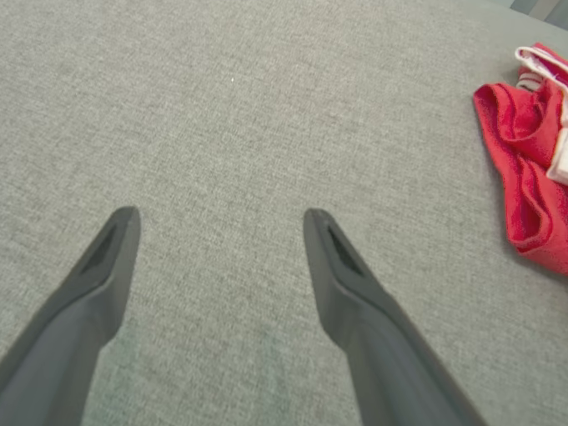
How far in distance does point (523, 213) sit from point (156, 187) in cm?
15.6

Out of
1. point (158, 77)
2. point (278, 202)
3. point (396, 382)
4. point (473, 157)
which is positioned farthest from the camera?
point (473, 157)

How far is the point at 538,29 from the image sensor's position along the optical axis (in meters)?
0.356

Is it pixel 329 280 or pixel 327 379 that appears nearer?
pixel 329 280

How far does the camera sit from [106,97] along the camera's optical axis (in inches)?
6.97

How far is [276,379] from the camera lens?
5.36 inches

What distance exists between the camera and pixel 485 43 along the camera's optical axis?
30.4 centimetres

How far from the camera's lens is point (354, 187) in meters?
0.185

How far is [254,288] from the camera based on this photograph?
0.149 meters

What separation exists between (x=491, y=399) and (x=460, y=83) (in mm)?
178

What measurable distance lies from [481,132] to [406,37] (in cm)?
8.9

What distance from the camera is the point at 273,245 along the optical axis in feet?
0.523

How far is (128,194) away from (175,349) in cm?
6.3

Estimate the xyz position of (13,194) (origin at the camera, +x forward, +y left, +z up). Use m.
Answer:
(0.141, 0.104, 0.007)

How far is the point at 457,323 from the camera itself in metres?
0.163

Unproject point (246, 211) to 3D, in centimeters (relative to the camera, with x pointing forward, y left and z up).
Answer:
(16.4, 1.5, 0.1)

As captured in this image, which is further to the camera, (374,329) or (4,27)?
(4,27)

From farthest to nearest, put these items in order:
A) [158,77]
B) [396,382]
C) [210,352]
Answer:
[158,77]
[210,352]
[396,382]

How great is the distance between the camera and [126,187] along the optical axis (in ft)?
0.508

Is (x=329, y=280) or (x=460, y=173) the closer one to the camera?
(x=329, y=280)

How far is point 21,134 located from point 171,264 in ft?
0.290

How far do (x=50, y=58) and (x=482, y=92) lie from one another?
0.233 m

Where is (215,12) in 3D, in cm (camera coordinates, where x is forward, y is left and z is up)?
(24.2, 4.1, 12.4)
